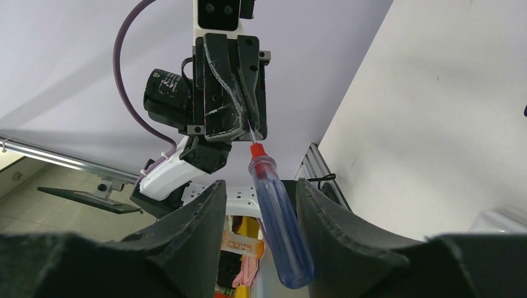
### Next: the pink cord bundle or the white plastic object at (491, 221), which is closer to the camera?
The white plastic object

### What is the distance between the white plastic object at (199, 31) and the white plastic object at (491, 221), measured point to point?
34.9 centimeters

